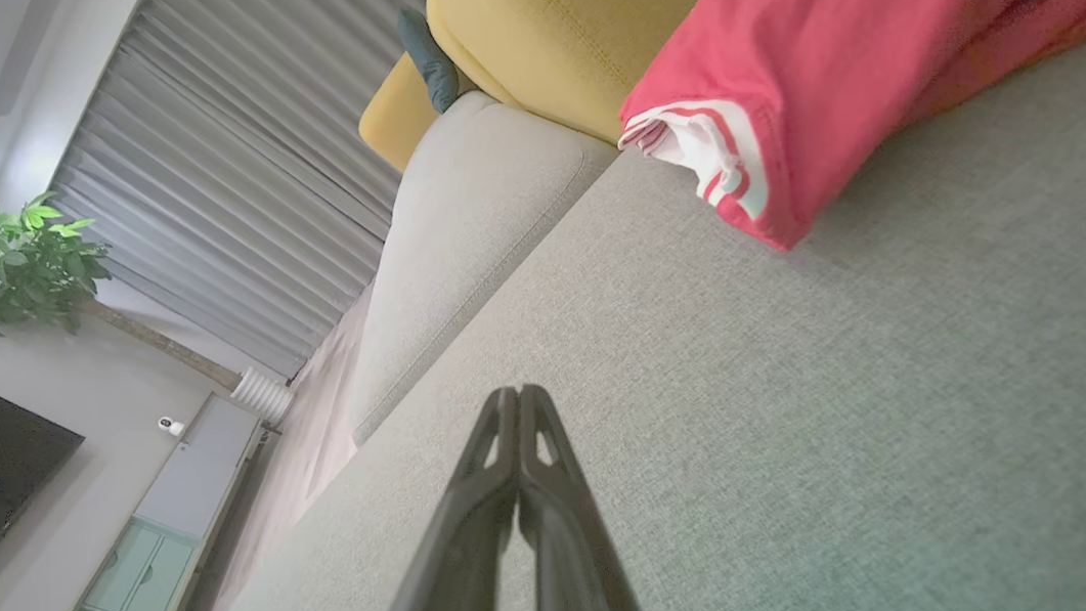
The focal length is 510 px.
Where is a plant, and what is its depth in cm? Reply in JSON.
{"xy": [32, 264], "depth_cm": 274.3}
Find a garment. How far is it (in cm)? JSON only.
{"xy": [840, 67], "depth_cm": 16.9}
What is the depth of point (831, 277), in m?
0.178
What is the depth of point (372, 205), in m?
3.747
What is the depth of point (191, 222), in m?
3.615
